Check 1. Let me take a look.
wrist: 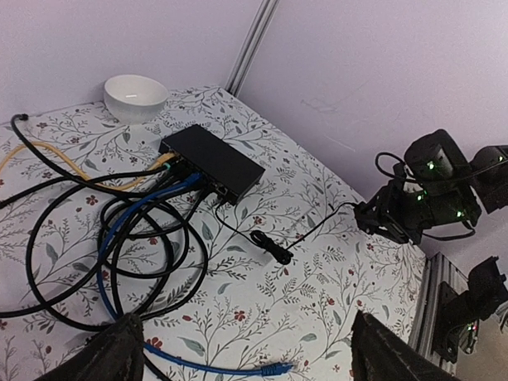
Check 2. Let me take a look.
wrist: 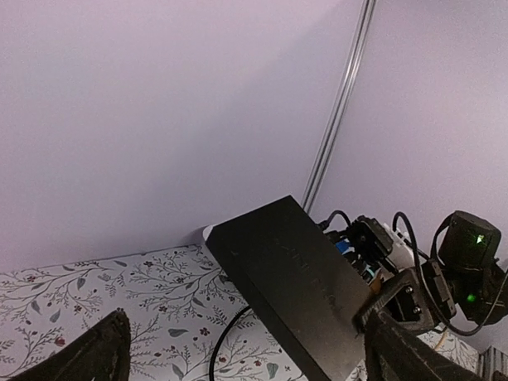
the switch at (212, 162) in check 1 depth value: 44.8 centimeters
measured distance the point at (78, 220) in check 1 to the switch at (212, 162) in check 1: 22.6 centimeters
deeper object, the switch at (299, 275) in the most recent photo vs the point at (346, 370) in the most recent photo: The switch at (299, 275) in the most recent photo
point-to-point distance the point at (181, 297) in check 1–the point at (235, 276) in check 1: 7.8 centimeters
